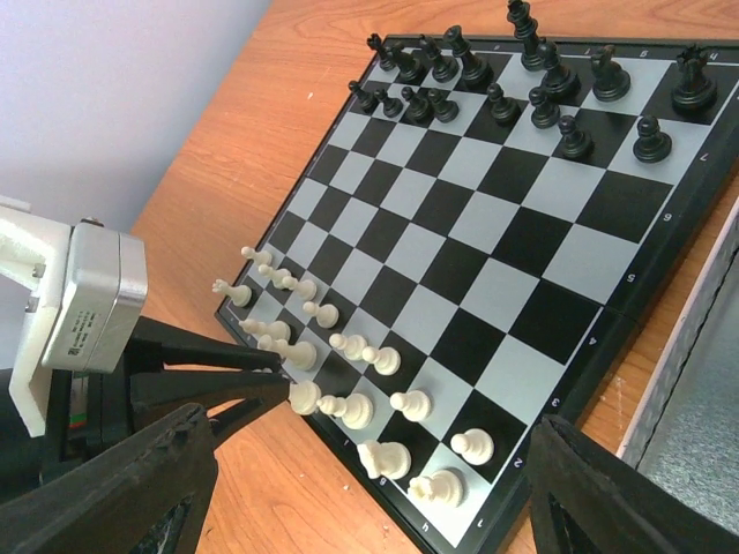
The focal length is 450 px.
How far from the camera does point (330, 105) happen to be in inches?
16.75

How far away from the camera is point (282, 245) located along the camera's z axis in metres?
0.362

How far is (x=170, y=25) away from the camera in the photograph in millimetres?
598

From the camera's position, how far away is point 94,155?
59.8cm

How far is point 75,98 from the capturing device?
0.564m

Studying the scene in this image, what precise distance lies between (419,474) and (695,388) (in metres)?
0.127

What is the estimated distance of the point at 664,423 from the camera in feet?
0.598

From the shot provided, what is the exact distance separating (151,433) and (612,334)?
0.188 metres

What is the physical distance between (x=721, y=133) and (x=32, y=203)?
0.703m

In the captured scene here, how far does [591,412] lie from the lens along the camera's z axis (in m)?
0.202

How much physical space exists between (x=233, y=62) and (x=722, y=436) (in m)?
0.644

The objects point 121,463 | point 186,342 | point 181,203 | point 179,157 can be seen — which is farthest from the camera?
point 179,157

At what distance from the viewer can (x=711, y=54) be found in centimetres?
21.4

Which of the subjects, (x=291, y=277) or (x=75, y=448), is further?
(x=291, y=277)

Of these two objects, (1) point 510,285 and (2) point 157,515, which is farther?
(1) point 510,285

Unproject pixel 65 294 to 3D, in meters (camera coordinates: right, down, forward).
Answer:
(-0.100, 0.007, 0.148)

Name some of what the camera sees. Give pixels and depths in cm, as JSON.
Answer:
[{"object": "board", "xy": [508, 231], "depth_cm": 24.5}]

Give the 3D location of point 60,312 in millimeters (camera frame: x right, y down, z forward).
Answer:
(-104, 13, 151)
